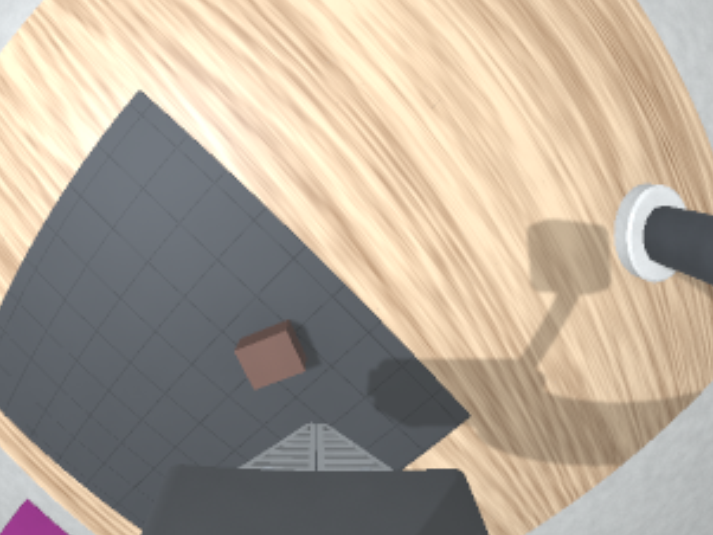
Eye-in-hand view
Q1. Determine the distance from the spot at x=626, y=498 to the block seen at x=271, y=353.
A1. 165.3 cm

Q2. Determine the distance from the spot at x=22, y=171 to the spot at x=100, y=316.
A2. 15.2 cm

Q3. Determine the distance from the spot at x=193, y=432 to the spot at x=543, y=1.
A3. 49.2 cm

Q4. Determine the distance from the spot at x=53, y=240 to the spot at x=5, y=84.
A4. 16.2 cm

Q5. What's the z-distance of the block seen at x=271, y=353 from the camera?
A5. 29.4 cm

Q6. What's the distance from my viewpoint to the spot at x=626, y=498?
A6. 119.4 cm

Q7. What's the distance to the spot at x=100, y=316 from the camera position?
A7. 30.3 cm

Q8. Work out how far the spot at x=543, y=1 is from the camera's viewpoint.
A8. 28.2 cm

